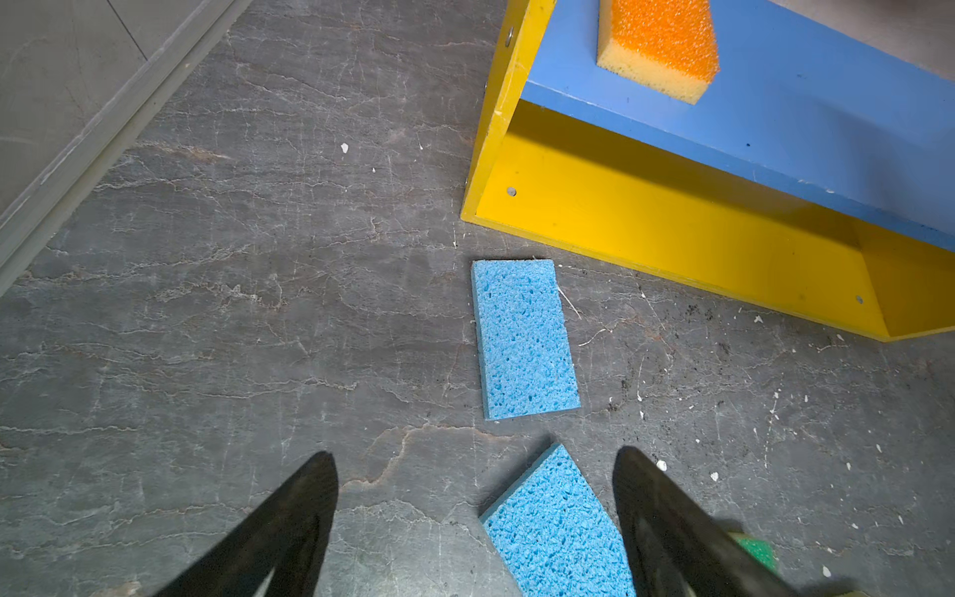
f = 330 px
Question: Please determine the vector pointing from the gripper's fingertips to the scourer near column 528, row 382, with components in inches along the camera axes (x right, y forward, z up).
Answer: (1.7, 6.5, -0.8)

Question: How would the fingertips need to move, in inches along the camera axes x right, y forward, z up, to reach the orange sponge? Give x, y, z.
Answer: (4.3, 4.1, 7.4)

